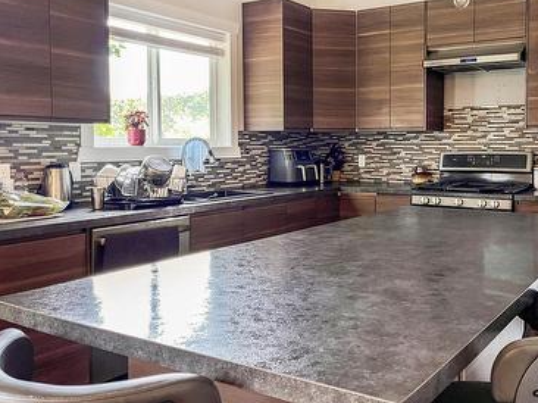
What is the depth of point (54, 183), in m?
2.877
